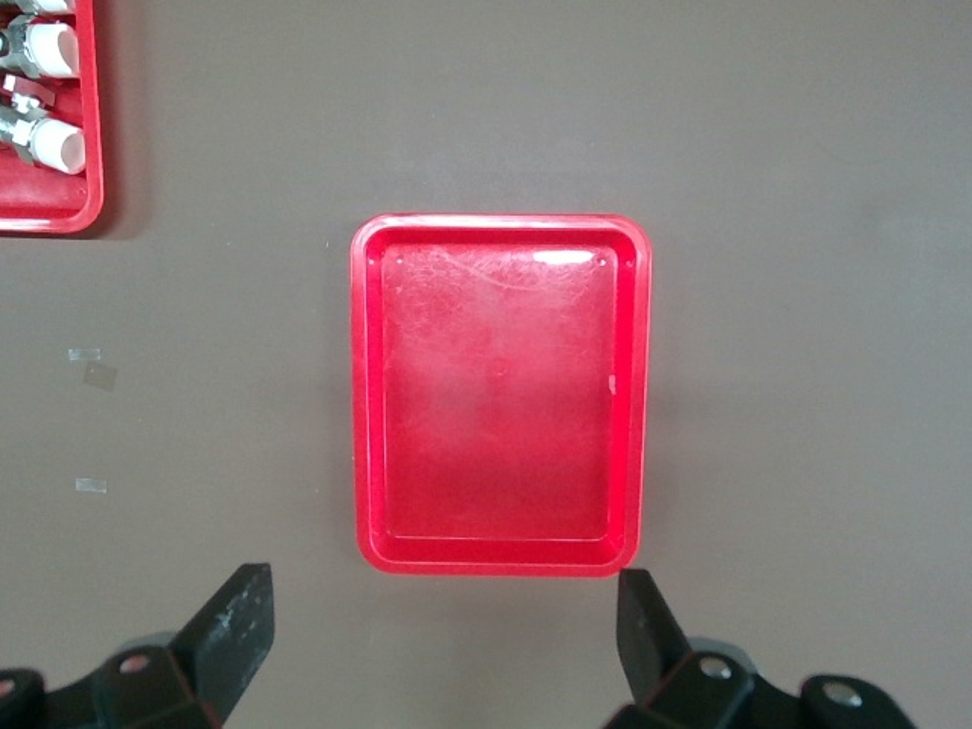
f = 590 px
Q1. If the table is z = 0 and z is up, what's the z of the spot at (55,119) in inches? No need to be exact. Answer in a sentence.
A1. Its height is 1 inch.

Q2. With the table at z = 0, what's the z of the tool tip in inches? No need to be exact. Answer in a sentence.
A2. The tips are 16 inches up.

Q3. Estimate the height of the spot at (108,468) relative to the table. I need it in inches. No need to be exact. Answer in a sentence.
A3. It's 0 inches up.

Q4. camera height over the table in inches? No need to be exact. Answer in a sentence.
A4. It's 22 inches up.

